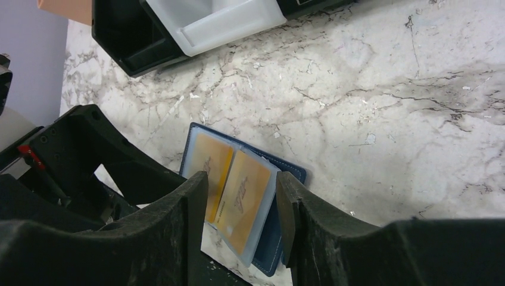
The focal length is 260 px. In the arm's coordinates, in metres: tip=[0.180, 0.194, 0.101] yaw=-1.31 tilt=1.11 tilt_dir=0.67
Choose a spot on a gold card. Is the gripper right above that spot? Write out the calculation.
Gold card: at (249, 174)
Where the gripper would land: (310, 172)
Gap right in the picture: about -0.054 m
Gap up in the picture: about -0.001 m
Picture right, in the arm's axes = (cos(yaw), sin(yaw)) = (cos(-1.31), sin(-1.31)) = (0.258, -0.966)
Picture up, in the arm's axes = (-sin(yaw), cos(yaw)) = (0.966, 0.258)
Move = gap right * picture right + gap up * picture up = -0.054 * (0.258, -0.966) + (-0.001) * (0.966, 0.258) = (-0.015, 0.052) m
New position = tip + move = (0.180, 0.194) + (-0.015, 0.052) = (0.165, 0.246) m
Length of the move = sqrt((-0.015)^2 + 0.052^2) = 0.054 m
Lined up (within 0.02 m)? 0.054 >= 0.02, so no
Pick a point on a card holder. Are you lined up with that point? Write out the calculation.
Card holder: at (268, 249)
Where the gripper would land: (310, 172)
Gap right in the picture: about -0.043 m
Gap up in the picture: about -0.070 m
Picture right, in the arm's axes = (cos(yaw), sin(yaw)) = (cos(-1.31), sin(-1.31)) = (0.258, -0.966)
Picture up, in the arm's axes = (-sin(yaw), cos(yaw)) = (0.966, 0.258)
Move = gap right * picture right + gap up * picture up = -0.043 * (0.258, -0.966) + (-0.070) * (0.966, 0.258) = (-0.079, 0.023) m
New position = tip + move = (0.180, 0.194) + (-0.079, 0.023) = (0.101, 0.217) m
Length of the move = sqrt((-0.079)^2 + 0.023^2) = 0.082 m
Lined up (within 0.02 m)? 0.082 >= 0.02, so no
